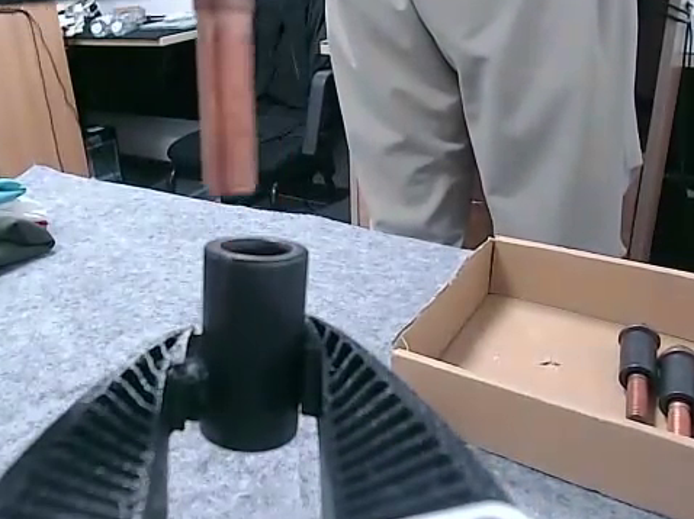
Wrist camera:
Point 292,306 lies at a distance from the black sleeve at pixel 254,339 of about 0.4 inches.
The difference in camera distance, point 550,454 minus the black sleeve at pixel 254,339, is 7.1 inches.
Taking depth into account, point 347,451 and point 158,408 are 1.2 inches apart.
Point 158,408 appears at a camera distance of 4.0 inches.
